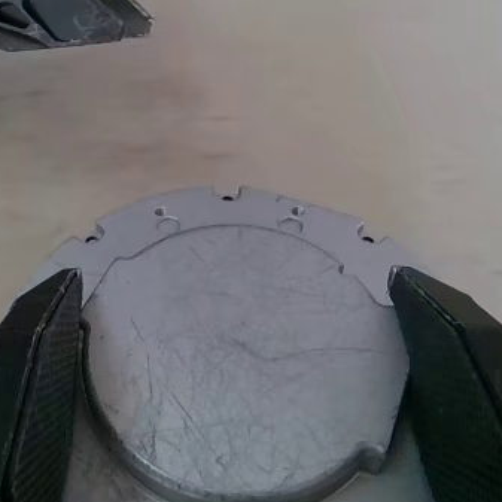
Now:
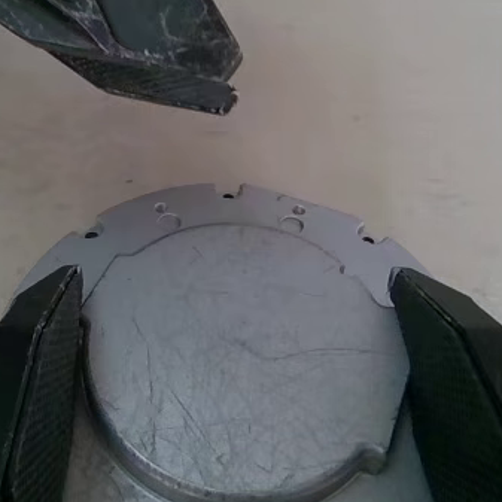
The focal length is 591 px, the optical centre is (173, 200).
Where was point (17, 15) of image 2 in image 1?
moved
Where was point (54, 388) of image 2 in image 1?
on the gripper
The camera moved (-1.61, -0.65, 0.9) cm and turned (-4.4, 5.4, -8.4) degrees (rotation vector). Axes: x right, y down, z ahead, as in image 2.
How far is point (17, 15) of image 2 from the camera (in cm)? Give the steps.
Match in image 1: it moved, so can't triangulate
Depth ≈ 8.6 cm
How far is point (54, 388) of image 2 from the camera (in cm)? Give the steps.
Match in image 1: it moves with the camera, so can't triangulate
Depth ≈ 8.0 cm
